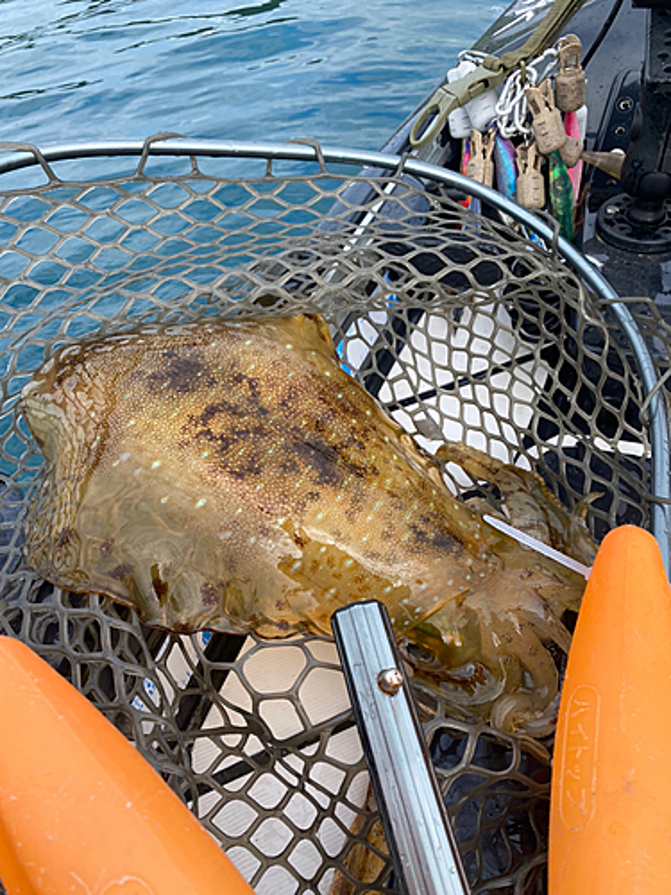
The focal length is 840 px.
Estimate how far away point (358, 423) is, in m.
0.534
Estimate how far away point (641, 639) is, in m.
0.432
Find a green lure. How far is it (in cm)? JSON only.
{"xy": [560, 196], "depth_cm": 80.7}
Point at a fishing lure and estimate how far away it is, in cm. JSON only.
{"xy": [578, 167], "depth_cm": 83.4}
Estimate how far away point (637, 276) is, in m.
0.765
